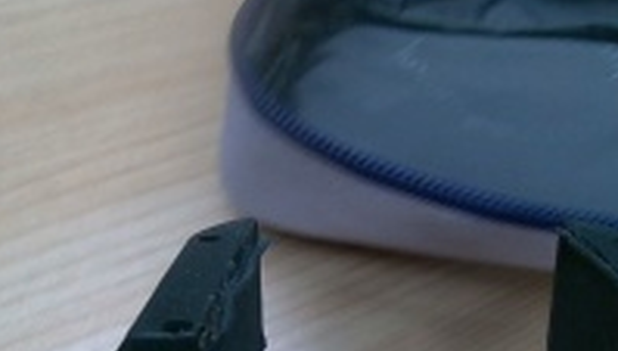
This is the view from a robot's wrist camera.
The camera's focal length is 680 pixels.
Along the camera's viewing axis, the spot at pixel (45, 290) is 7 inches out.
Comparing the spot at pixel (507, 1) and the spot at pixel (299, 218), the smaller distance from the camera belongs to the spot at pixel (299, 218).
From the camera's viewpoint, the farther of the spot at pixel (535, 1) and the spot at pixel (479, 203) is the spot at pixel (535, 1).
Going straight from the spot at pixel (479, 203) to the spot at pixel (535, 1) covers 5 inches.
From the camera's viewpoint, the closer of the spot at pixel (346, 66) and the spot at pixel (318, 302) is the spot at pixel (318, 302).
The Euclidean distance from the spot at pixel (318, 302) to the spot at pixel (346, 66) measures 3 inches.
